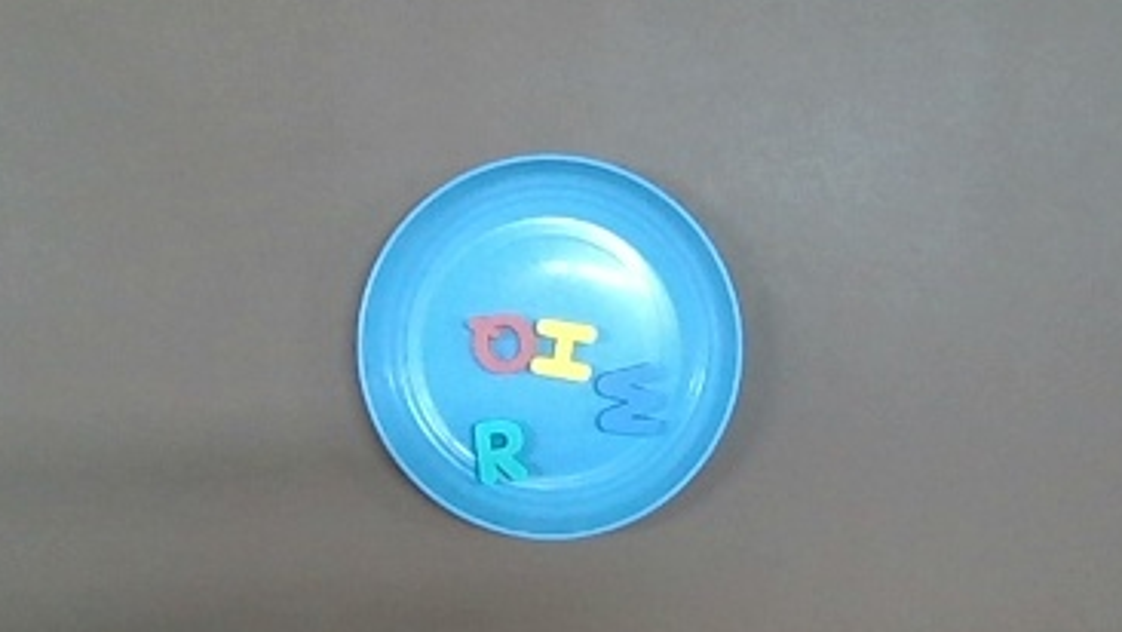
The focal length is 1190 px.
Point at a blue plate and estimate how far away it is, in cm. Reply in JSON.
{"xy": [550, 308], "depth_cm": 62.6}
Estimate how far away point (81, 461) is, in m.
0.636
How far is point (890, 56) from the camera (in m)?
0.619
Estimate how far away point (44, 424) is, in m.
0.633
